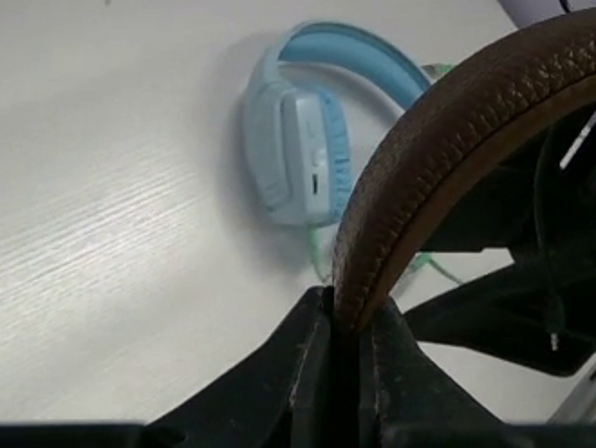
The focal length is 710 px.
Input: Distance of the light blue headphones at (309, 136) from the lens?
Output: 0.510 metres
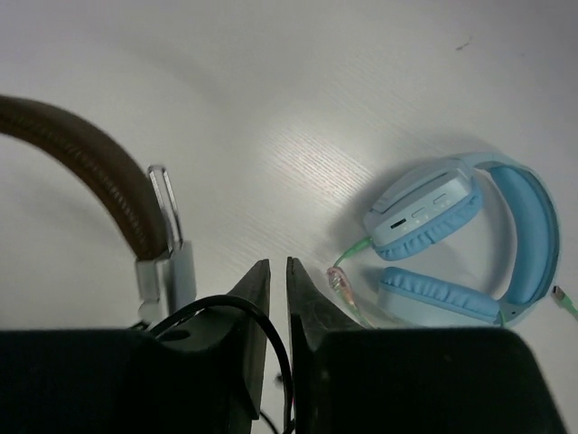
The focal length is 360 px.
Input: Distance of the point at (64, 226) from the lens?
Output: 0.328 metres
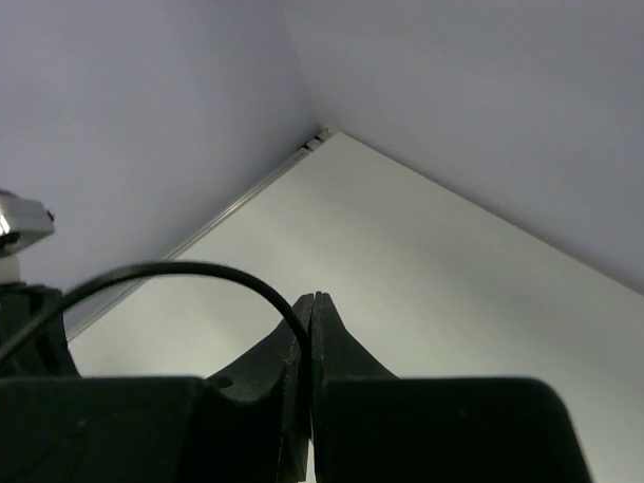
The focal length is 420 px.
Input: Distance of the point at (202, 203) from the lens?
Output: 0.753 metres
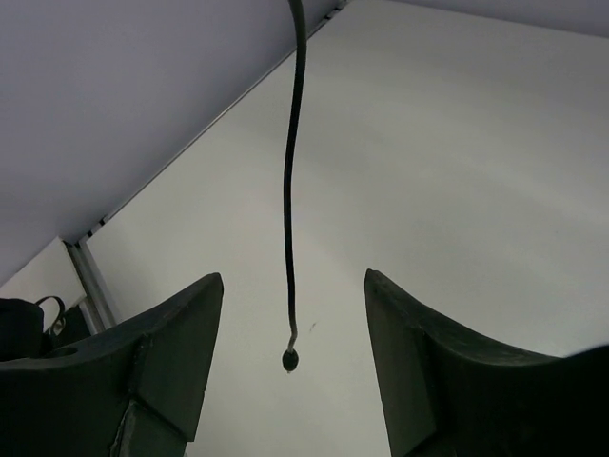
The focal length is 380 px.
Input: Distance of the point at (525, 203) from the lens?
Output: 0.392 metres
